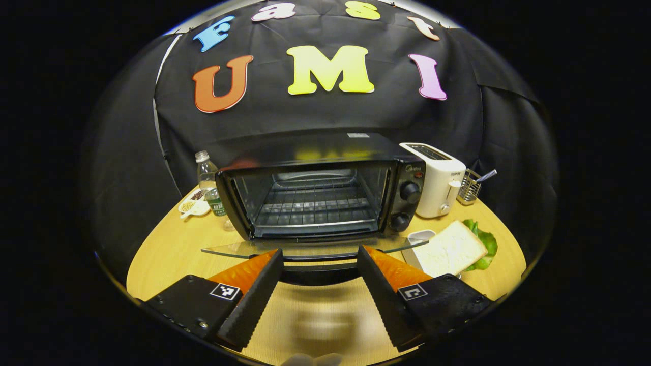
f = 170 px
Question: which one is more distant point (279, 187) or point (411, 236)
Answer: Point (279, 187) is further.

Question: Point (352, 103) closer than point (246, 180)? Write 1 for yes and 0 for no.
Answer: 0

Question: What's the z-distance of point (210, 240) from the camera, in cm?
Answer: The depth is 30.3 cm.

